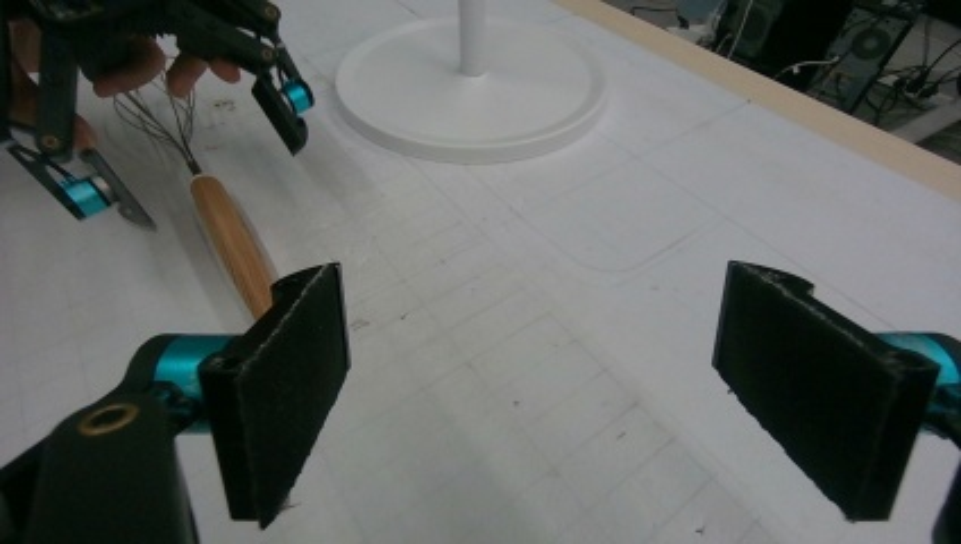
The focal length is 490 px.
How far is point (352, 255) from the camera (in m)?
0.263
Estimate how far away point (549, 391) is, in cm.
21.0
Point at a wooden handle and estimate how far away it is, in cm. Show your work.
Position in the image: (234, 243)
Opposite edges: (219, 251), (251, 234)
Apparent size = √((251 − 219)² + (251 − 234)²) = 36 px
Real size ≈ 1.7 cm
Depth = focal length × real size ÷ apparent size = 490 × 1.7 ÷ 36 = 23.1 cm
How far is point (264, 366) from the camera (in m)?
0.068
